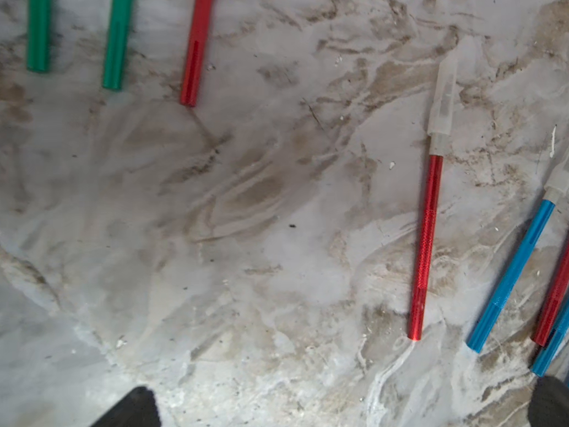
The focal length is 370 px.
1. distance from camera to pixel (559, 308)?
21.5 centimetres
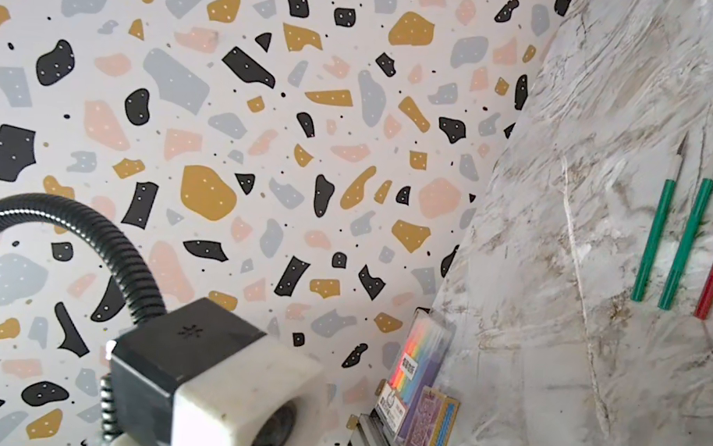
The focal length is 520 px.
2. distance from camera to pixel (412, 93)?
73.1 centimetres
